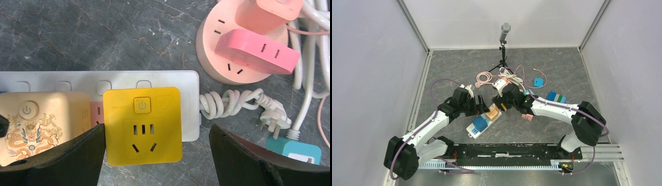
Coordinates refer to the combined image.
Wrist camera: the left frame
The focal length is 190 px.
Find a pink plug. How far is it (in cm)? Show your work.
Pixel: (257, 50)
Edge pixels: (219, 37), (294, 67)
Apparent size = √((294 - 219)² + (67 - 37)²) = 81 px
Physical size ≈ 6.9 cm
Depth = focal length × physical size / apparent size = 190 × 6.9 / 81 = 16.2 cm
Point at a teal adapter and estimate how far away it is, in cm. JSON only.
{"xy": [295, 151], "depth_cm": 21.9}
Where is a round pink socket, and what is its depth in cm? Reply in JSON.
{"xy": [210, 38], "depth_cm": 20.7}
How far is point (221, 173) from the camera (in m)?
0.123
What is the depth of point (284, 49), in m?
0.154
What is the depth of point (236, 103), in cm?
21.4
